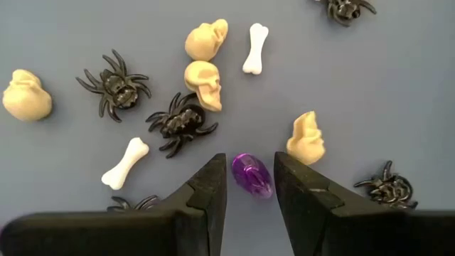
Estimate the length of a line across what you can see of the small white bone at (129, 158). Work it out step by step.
Actual span ≈ 2.4 cm
Opposite edges: (109, 185), (142, 142)
Span in pixels = √((142 - 109)² + (185 - 142)²) = 54 px
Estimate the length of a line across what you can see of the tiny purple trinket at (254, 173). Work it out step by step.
Actual span ≈ 1.5 cm
Opposite edges: (244, 189), (262, 163)
Span in pixels = √((262 - 244)² + (189 - 163)²) = 32 px
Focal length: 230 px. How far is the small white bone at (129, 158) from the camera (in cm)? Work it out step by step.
Depth = focal length · actual span / span in pixels = 230 · 2.4 / 54 = 10.2 cm
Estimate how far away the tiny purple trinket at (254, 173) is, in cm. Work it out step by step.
Depth = focal length · actual span / span in pixels = 230 · 1.5 / 32 = 10.8 cm
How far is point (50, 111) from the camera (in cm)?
10.9
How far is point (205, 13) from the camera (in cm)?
11.9
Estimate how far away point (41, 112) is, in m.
0.10
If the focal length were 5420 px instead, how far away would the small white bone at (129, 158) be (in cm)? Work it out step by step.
Depth = focal length · actual span / span in pixels = 5420 · 2.4 / 54 = 240.9 cm
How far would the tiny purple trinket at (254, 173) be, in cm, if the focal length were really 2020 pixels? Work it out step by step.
Depth = focal length · actual span / span in pixels = 2020 · 1.5 / 32 = 94.7 cm
